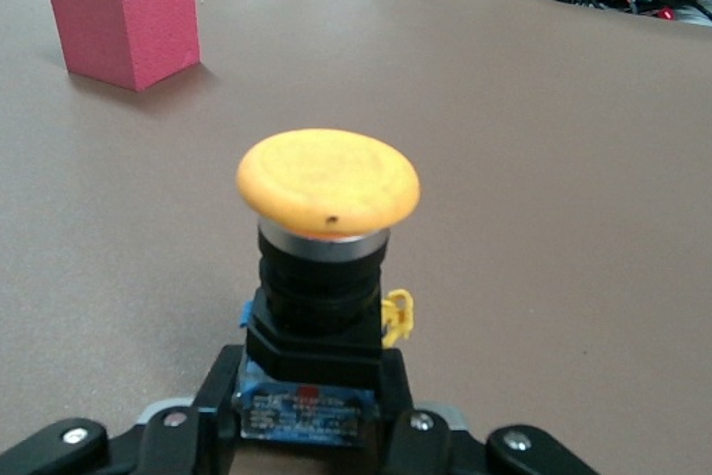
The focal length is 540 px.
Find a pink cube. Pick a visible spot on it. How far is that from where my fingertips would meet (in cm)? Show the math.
Where the fingertips would meet: at (311, 399), depth ≈ 16.4 cm
Pink cube: at (124, 10), depth ≈ 29.2 cm
Ahead = object depth − fingertip depth = 29.2 − 16.4 = 12.8 cm
Right of the fingertips ≈ -10.9 cm
Down from the fingertips ≈ -16.2 cm
Total distance = √(ahead² + right² + down²) = √(12.8² + (-10.9)² + (-16.2)²) = 23.3 cm
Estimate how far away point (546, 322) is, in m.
0.190
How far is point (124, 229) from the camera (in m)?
0.218
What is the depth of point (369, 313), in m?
0.128
